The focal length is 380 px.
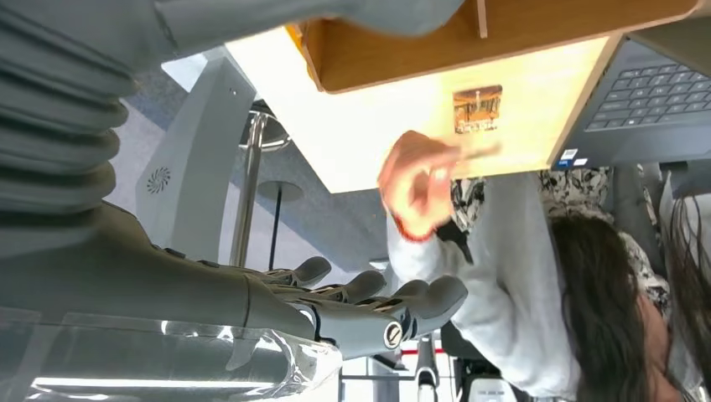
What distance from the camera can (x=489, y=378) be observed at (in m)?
1.958

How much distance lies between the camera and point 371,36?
24.9 cm
